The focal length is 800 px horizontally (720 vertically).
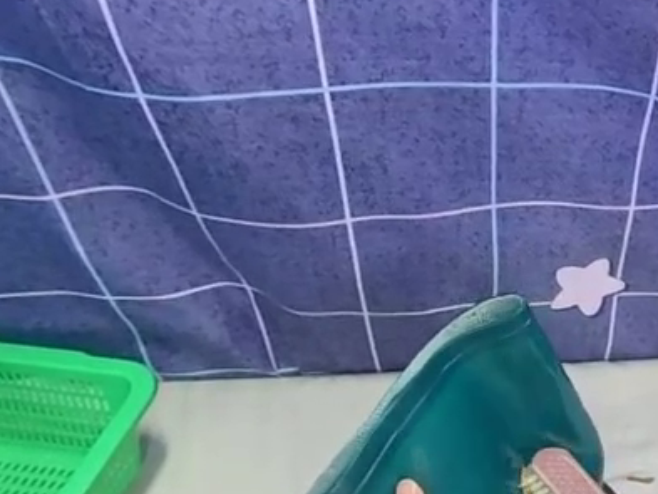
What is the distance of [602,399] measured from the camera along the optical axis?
66.7 cm

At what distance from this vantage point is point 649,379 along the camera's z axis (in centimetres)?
67.1

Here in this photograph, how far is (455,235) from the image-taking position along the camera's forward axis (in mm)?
601

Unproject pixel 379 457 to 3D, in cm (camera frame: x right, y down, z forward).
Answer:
(2.5, 12.0, 42.0)

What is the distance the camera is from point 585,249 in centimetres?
60.7

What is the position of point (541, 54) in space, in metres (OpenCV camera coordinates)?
(0.129, -0.135, 0.494)

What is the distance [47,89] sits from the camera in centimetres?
58.2

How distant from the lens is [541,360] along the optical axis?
0.46 m

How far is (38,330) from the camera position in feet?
2.48

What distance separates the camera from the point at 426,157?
21.99 inches

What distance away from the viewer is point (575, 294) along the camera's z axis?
0.64 metres
